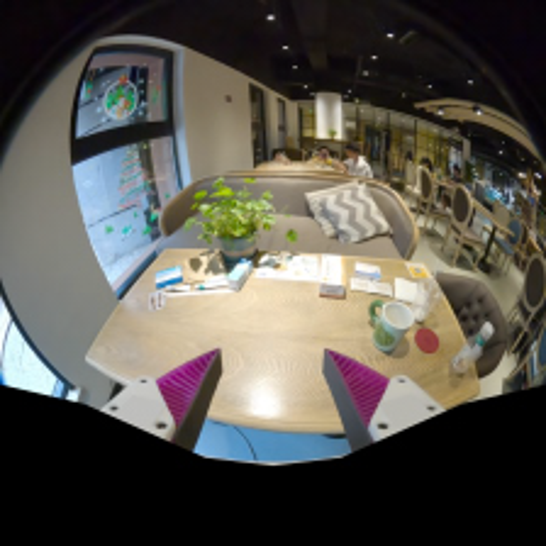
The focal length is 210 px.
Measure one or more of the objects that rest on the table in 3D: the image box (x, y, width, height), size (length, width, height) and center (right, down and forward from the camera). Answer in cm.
white and green mug: [368, 300, 46, 53]; [11.3, 10.2, 9.6]; [28.1, 12.9, 46.0] cm

